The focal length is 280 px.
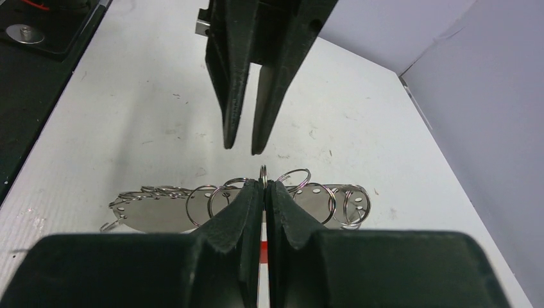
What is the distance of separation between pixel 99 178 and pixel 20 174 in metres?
0.054

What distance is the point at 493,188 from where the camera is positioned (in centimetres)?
57.0

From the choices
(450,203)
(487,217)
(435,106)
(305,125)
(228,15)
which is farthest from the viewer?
(435,106)

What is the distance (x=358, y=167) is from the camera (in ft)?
1.466

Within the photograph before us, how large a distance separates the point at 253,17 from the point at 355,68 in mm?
599

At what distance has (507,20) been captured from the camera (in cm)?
60.9

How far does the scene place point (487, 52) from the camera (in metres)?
0.632

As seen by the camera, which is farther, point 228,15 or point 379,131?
point 379,131

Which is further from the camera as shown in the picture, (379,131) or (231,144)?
(379,131)

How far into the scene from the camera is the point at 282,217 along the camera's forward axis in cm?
9.3

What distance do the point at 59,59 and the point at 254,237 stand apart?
32.6 centimetres

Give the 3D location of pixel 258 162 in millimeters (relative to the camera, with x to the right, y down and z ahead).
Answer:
(-15, 11, 349)

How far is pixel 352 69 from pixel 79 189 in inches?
24.19

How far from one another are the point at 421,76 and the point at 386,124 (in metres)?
0.313

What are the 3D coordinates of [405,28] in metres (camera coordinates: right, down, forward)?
(0.355, -0.328, 0.724)

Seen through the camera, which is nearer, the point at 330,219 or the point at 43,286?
the point at 43,286

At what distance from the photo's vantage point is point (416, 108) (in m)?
0.757

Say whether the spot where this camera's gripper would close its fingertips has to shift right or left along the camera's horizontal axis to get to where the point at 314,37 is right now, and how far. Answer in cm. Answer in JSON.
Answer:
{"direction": "right", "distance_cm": 2.8}

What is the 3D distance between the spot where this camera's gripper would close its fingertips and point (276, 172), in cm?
20.5

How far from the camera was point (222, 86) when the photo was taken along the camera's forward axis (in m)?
0.187

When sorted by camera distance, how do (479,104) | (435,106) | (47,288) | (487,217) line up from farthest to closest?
1. (435,106)
2. (479,104)
3. (487,217)
4. (47,288)

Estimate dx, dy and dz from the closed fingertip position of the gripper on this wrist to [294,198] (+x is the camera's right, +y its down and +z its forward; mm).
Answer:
(17, 6, 3)

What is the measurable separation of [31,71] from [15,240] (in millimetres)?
174

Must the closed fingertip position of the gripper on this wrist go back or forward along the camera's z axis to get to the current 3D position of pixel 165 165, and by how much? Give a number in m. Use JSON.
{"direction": "forward", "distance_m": 0.135}

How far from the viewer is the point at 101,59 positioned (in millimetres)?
326

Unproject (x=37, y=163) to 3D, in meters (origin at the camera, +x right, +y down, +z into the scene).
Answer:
(-0.193, 0.009, 0.228)

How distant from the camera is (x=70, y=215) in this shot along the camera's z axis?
0.714ft
